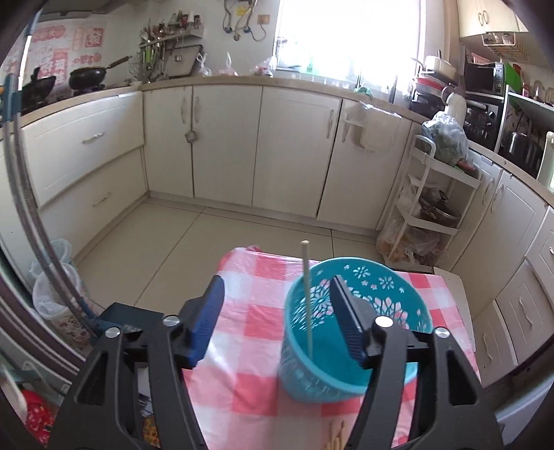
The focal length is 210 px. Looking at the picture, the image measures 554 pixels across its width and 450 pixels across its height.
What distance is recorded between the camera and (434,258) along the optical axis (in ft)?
3.052

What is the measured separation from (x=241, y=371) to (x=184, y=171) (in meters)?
1.151

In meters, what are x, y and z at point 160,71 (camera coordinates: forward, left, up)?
(1.086, 0.848, 1.129)

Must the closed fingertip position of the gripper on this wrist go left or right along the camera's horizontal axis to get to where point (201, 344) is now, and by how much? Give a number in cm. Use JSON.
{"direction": "left", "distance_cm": 2.9}

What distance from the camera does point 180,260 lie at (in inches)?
35.75

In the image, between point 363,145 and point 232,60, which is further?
point 232,60

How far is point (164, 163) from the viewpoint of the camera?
1.117 meters

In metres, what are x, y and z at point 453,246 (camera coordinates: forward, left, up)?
(0.827, -0.933, -0.115)

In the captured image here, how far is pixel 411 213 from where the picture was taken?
31.75 inches

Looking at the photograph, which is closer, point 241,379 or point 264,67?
point 241,379

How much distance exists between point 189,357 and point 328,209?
113.1cm

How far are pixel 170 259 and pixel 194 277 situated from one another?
170mm

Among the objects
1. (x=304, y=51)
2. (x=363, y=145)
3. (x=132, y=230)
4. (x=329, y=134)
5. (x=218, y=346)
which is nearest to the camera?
(x=218, y=346)

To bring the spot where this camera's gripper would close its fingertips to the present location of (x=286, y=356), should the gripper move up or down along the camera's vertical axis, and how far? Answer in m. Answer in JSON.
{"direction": "down", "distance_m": 0.071}

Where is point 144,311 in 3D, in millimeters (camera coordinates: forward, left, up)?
(650, 499, -329)

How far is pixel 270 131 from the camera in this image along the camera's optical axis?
37.41 inches

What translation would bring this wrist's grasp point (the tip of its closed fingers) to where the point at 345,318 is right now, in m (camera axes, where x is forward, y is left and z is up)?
(-0.044, -0.032, -0.007)

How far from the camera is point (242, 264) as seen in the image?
37.2 centimetres

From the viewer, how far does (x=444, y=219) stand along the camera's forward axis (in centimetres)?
76.0

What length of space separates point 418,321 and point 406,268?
3.190ft

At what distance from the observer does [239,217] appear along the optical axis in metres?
1.232

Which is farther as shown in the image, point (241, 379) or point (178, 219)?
point (178, 219)

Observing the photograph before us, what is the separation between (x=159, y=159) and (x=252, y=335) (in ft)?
3.933

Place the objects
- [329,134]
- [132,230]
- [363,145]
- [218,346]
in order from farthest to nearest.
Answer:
1. [132,230]
2. [329,134]
3. [363,145]
4. [218,346]

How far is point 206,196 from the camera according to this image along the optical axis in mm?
1219

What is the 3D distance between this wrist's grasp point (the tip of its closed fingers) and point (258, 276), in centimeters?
23.4

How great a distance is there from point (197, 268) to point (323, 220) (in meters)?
0.720
